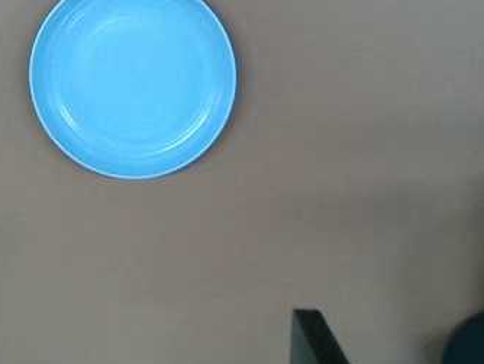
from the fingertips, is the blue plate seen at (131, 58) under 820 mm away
yes
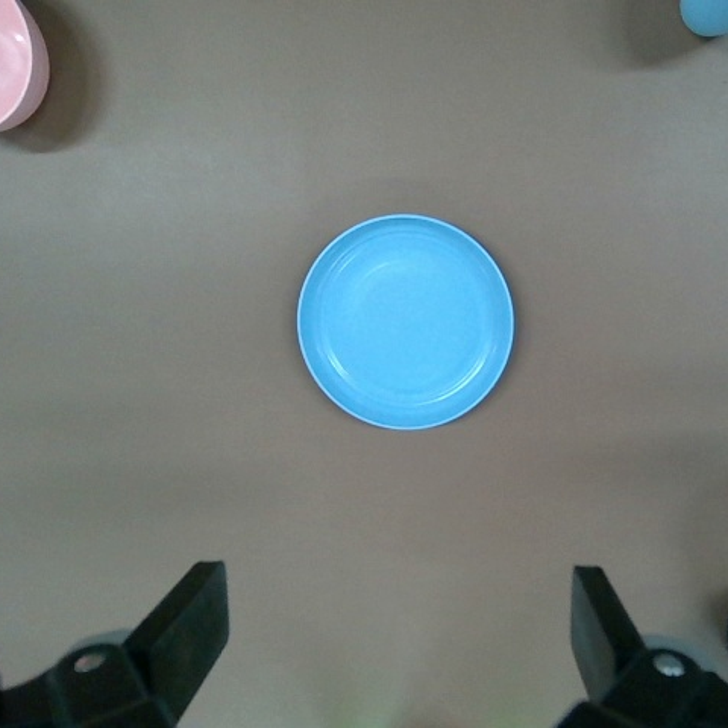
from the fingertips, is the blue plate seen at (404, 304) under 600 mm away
yes
